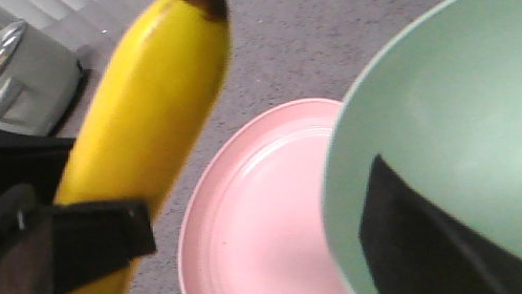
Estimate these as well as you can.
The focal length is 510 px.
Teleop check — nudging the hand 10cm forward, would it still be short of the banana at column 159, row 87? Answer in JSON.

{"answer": false}

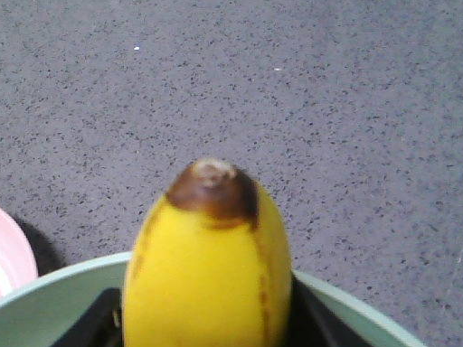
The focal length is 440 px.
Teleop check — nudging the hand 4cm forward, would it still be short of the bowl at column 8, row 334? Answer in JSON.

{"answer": false}

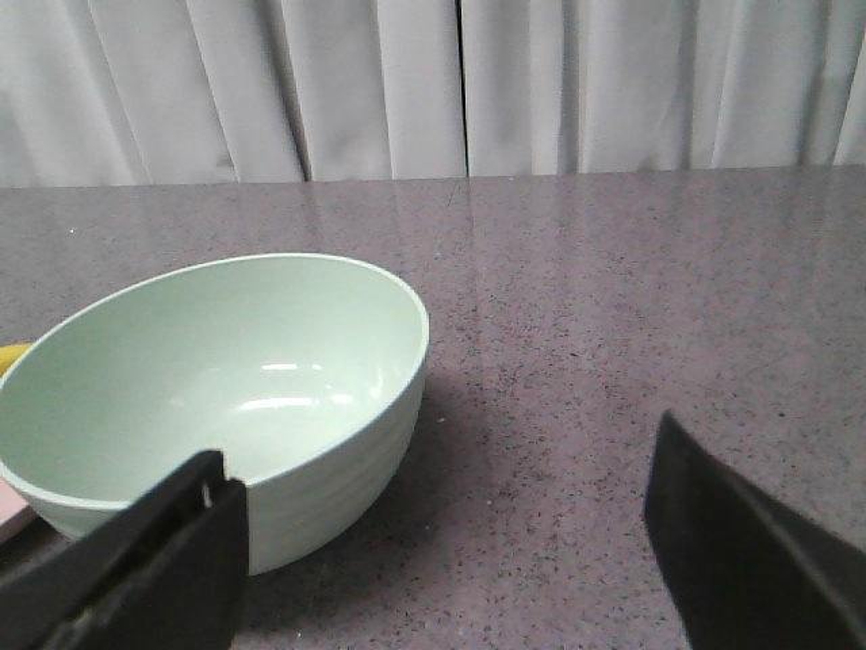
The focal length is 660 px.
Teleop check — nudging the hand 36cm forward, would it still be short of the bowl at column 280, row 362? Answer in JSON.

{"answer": false}

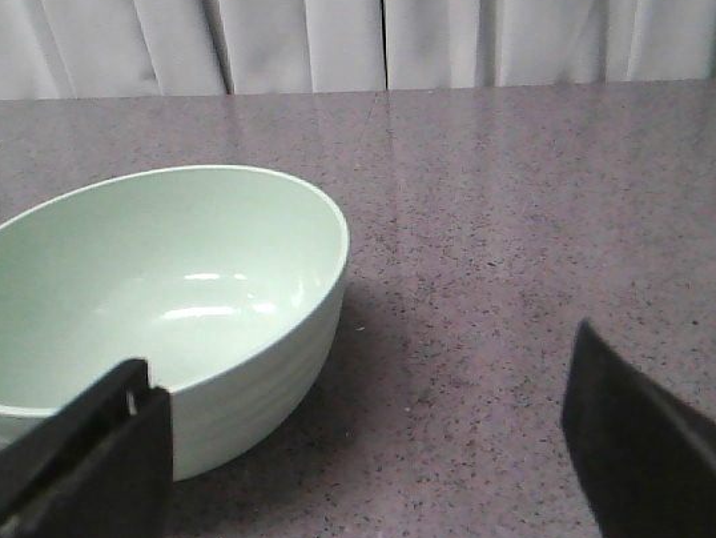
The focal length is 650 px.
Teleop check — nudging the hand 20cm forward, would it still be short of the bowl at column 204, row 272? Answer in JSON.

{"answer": true}

